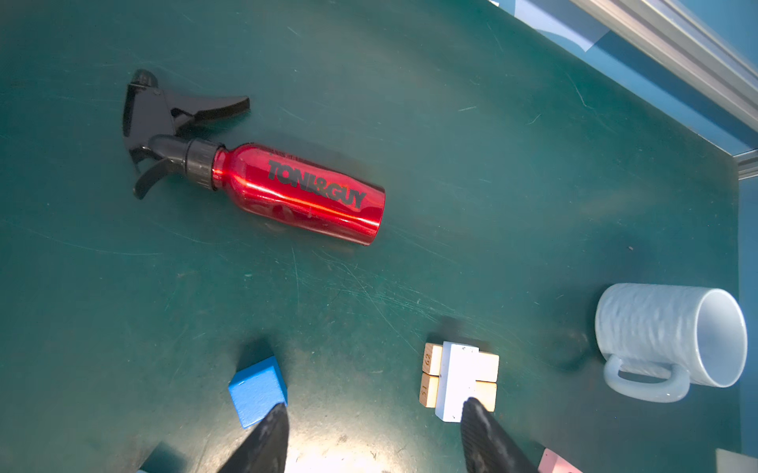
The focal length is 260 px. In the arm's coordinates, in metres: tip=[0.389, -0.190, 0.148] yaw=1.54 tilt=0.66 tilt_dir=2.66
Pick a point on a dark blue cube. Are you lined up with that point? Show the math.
Dark blue cube: at (257, 391)
Spot straight below the gripper: (318, 342)
Gap right in the picture ≈ -0.044 m
Gap up in the picture ≈ -0.022 m
Picture right, in the arm's axes = (cos(yaw), sin(yaw)) = (cos(1.54), sin(1.54)) = (0.031, 1.000)
Picture up, in the arm's axes = (-sin(yaw), cos(yaw)) = (-1.000, 0.031)
Move = gap right × picture right + gap up × picture up = -0.044 × (0.031, 1.000) + (-0.022) × (-1.000, 0.031) = (0.021, -0.045) m
New position = tip + move = (0.389, -0.190) + (0.021, -0.045) = (0.410, -0.235) m
Distance to move = √(0.021² + (-0.045)²) = 0.050 m
Lined up (within 0.02 m)? 0.050 ≥ 0.02, so no
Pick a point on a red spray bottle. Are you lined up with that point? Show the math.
Red spray bottle: at (299, 194)
Spot straight below the gripper: (318, 342)
Gap right in the picture ≈ -0.022 m
Gap up in the picture ≈ 0.101 m
Picture right, in the arm's axes = (cos(yaw), sin(yaw)) = (cos(1.54), sin(1.54)) = (0.031, 1.000)
Picture up, in the arm's axes = (-sin(yaw), cos(yaw)) = (-1.000, 0.031)
Move = gap right × picture right + gap up × picture up = -0.022 × (0.031, 1.000) + 0.101 × (-1.000, 0.031) = (-0.102, -0.019) m
New position = tip + move = (0.389, -0.190) + (-0.102, -0.019) = (0.287, -0.209) m
Distance to move = √((-0.102)² + (-0.019)²) = 0.104 m
Lined up (within 0.02 m)? 0.104 ≥ 0.02, so no
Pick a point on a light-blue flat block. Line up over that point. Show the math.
Light-blue flat block: at (458, 377)
Spot straight below the gripper: (318, 342)
Gap right in the picture ≈ 0.115 m
Gap up in the picture ≈ -0.028 m
Picture right, in the arm's axes = (cos(yaw), sin(yaw)) = (cos(1.54), sin(1.54)) = (0.031, 1.000)
Picture up, in the arm's axes = (-sin(yaw), cos(yaw)) = (-1.000, 0.031)
Move = gap right × picture right + gap up × picture up = 0.115 × (0.031, 1.000) + (-0.028) × (-1.000, 0.031) = (0.032, 0.114) m
New position = tip + move = (0.389, -0.190) + (0.032, 0.114) = (0.421, -0.076) m
Distance to move = √(0.032² + 0.114²) = 0.118 m
Lined up to begin with (within 0.02 m)? 0.118 ≥ 0.02, so no
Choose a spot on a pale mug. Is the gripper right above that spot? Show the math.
Pale mug: at (668, 335)
Spot straight below the gripper: (318, 342)
Gap right in the picture ≈ 0.327 m
Gap up in the picture ≈ 0.001 m
Picture right, in the arm's axes = (cos(yaw), sin(yaw)) = (cos(1.54), sin(1.54)) = (0.031, 1.000)
Picture up, in the arm's axes = (-sin(yaw), cos(yaw)) = (-1.000, 0.031)
Move = gap right × picture right + gap up × picture up = 0.327 × (0.031, 1.000) + 0.001 × (-1.000, 0.031) = (0.009, 0.327) m
New position = tip + move = (0.389, -0.190) + (0.009, 0.327) = (0.398, 0.137) m
Distance to move = √(0.009² + 0.327²) = 0.327 m
Lined up (within 0.02 m)? 0.327 ≥ 0.02, so no
